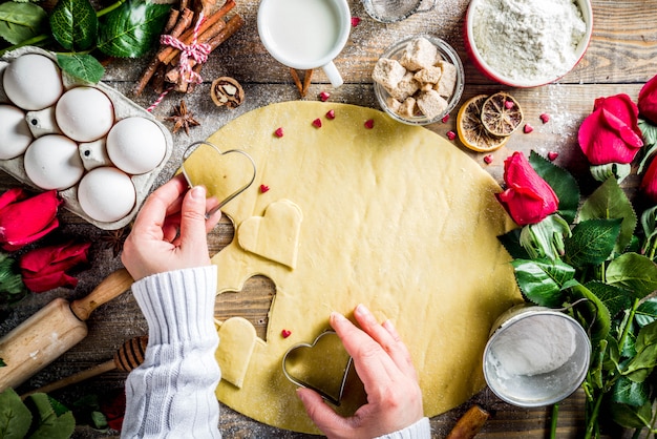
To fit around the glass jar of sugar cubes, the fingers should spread 8.5 cm.
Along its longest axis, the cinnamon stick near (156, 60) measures 9.4 cm.
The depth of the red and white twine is 74.0 cm.
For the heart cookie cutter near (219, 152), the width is 6.9 cm.
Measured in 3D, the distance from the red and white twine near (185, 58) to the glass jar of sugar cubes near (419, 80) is 21.7 cm.
